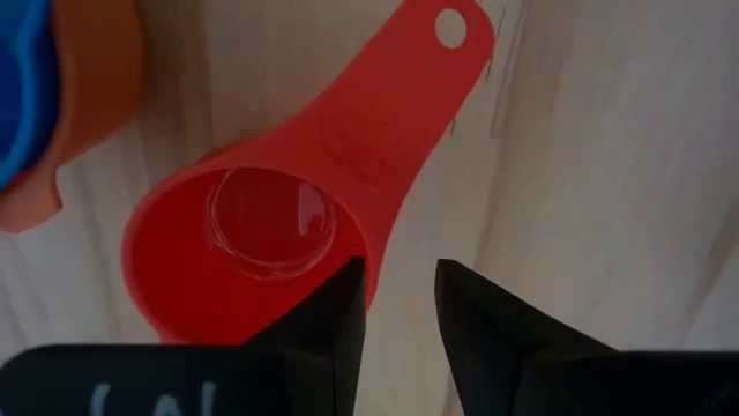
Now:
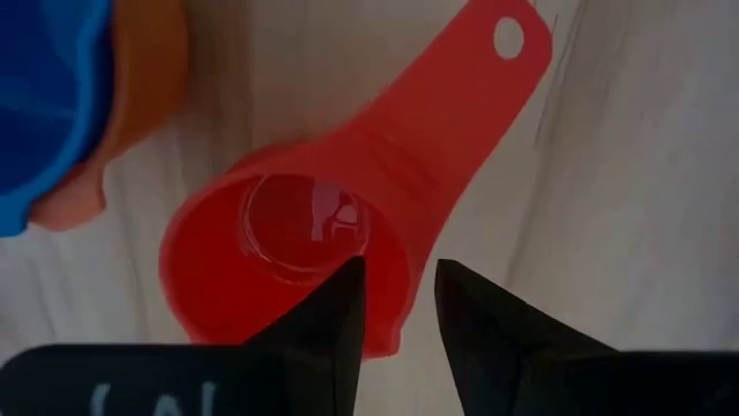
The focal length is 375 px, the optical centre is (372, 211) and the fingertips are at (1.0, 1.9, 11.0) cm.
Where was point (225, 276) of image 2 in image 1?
[192, 273]
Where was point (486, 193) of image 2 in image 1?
[447, 185]
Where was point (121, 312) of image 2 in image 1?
[91, 314]
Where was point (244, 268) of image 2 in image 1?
[212, 264]
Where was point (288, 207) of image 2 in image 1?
[254, 204]
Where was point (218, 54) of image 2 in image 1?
[176, 57]
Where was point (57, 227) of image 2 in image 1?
[14, 228]
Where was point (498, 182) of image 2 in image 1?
[457, 173]
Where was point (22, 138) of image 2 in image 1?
out of view
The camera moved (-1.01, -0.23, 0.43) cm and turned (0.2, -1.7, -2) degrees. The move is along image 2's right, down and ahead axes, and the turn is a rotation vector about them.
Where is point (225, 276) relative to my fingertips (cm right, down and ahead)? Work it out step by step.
In image 1: (192, 273)
Lens distortion: small
With the camera's turn undone = (192, 273) rotated by (-0.2, 1.7, 2) degrees = (203, 267)
Disparity in x = 203 - 225 = -22 px
Pixels from centre = 203 - 372 = -169 px
Depth = (focal length * move right - pixels from centre * move ahead) / disparity = (375 * (-1.01) - (-169) * 0.43) / (-22) = (-378.75 - (-72.67)) / (-22) = -306.08 / (-22) = 13.9 cm
Right of the camera = (x - centre x) * depth / focal length = (225 - 372) * 13.9 / 375 = -5.4 cm
Down from the camera = (y - centre y) * depth / focal length = (276 - 211) * 13.9 / 375 = 2.4 cm
Offset = (right, down, depth) - fingertips = (-5.4, 2.4, 13.9) - (1.0, 1.9, 11.0) = (-6.4, 0.5, 2.9) cm
Would closing now pinch that exact spot? no
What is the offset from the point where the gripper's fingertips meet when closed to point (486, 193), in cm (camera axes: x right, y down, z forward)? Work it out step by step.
In image 1: (447, 185)
Lens distortion: small
With the camera's turn undone = (447, 185) rotated by (-0.2, 1.7, 2) degrees = (459, 189)
Disparity in x = 459 - 486 = -27 px
Pixels from centre = 459 - 372 = 87 px
Depth = (focal length * move right - pixels from centre * move ahead) / disparity = (375 * (-1.01) - 87 * 0.43) / (-27) = (-378.75 - 37.41) / (-27) = -416.16 / (-27) = 15.4 cm
Right of the camera = (x - centre x) * depth / focal length = (486 - 372) * 15.4 / 375 = 4.7 cm
Down from the camera = (y - centre y) * depth / focal length = (193 - 211) * 15.4 / 375 = -0.7 cm
Offset = (right, down, depth) - fingertips = (4.7, -0.7, 15.4) - (1.0, 1.9, 11.0) = (3.7, -2.6, 4.4) cm
Would closing now pinch that exact spot? no
